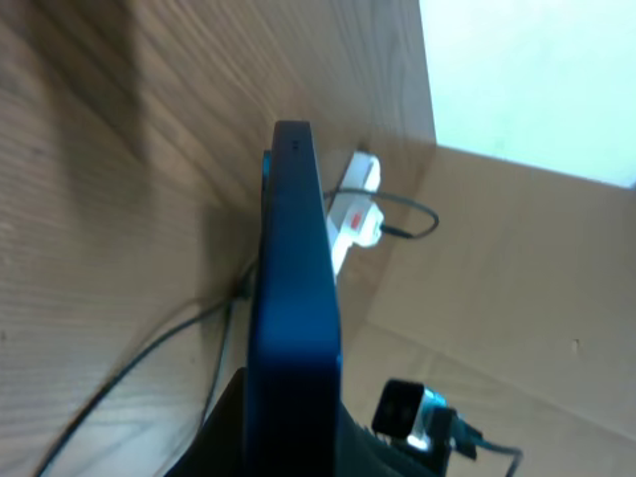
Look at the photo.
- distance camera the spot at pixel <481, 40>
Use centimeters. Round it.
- 58 centimeters
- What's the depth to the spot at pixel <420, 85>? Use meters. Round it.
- 0.69 meters
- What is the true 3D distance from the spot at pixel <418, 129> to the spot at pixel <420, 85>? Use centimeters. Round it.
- 10 centimeters
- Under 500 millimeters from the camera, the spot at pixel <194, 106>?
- yes
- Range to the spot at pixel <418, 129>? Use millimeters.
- 771 millimeters
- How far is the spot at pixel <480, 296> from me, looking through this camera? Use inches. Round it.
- 34 inches
